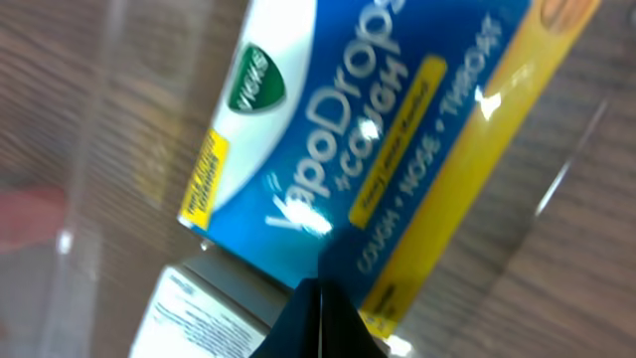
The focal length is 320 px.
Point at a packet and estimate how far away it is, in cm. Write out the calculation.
Pixel: (383, 89)
Edge pixels: (245, 22), (488, 173)
Apparent size = √((488 - 245)² + (173 - 22)²) = 286 px
Physical size ≈ 7.4 cm
Distance from the camera = focal length × physical size / apparent size = 320 × 7.4 / 286 = 8.3 cm
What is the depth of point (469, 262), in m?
0.122
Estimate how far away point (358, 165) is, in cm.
8.4
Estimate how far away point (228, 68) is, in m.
0.132
